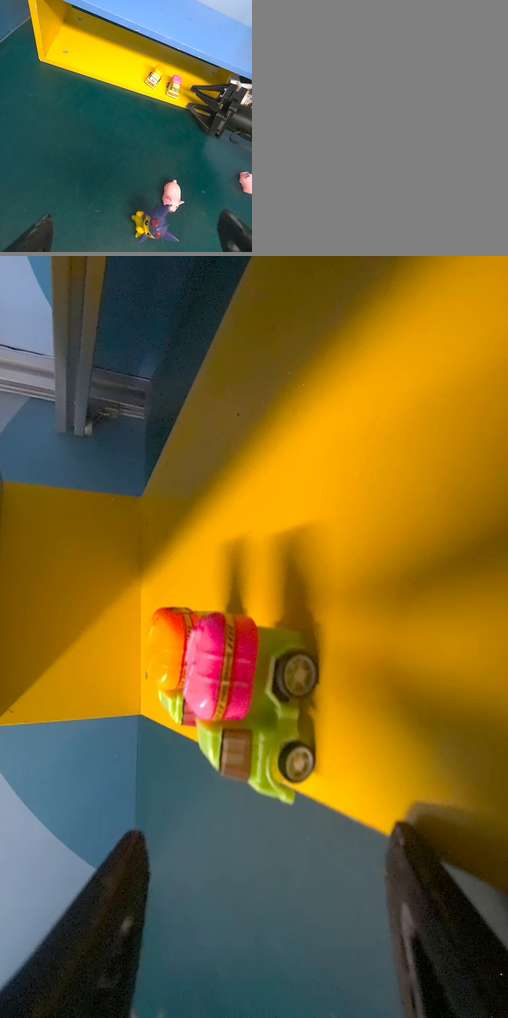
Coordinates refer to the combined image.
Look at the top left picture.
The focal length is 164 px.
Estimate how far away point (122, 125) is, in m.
0.34
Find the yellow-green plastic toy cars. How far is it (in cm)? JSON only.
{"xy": [174, 87], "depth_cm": 38.3}
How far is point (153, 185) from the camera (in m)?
0.30
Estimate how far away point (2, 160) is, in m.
0.24
